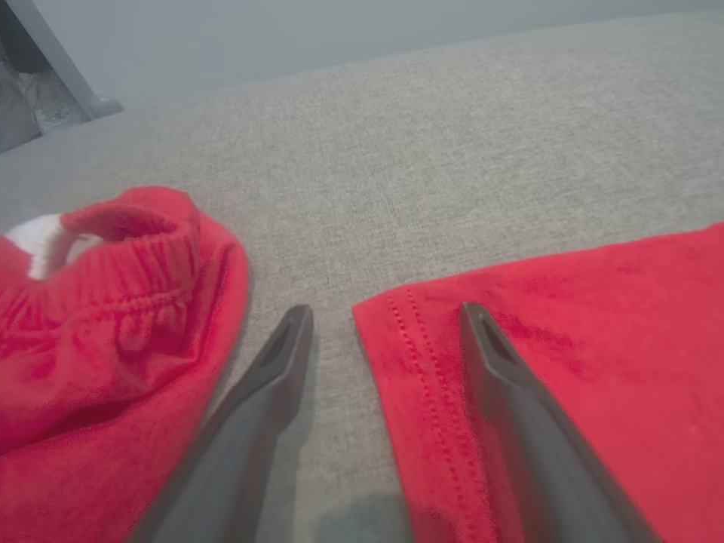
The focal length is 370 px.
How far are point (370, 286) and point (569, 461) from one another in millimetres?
79

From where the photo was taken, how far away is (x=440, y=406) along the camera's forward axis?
3.93 inches

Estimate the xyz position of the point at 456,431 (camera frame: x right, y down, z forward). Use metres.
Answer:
(0.024, 0.041, 0.096)

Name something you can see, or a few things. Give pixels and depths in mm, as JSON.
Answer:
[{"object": "elastic waistband", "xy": [61, 316], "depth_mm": 93}, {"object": "garment", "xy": [665, 339], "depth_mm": 97}]

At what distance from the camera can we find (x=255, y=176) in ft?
0.556

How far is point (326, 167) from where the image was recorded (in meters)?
0.166

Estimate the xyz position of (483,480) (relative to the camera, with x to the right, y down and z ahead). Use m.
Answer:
(0.029, 0.051, 0.089)

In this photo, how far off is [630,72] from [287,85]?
18.9 centimetres

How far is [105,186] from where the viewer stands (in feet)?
0.612

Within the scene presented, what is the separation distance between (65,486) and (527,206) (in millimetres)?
155

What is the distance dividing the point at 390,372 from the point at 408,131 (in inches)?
4.59

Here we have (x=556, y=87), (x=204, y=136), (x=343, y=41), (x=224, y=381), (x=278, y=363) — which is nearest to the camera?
(x=278, y=363)

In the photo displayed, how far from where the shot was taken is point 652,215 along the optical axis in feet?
0.411

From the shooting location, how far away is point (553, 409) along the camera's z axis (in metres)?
0.068

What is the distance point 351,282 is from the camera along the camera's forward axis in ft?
0.421

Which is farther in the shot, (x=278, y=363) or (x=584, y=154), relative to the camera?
(x=584, y=154)

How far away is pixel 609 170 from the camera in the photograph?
140mm

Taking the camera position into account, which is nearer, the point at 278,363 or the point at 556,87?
the point at 278,363
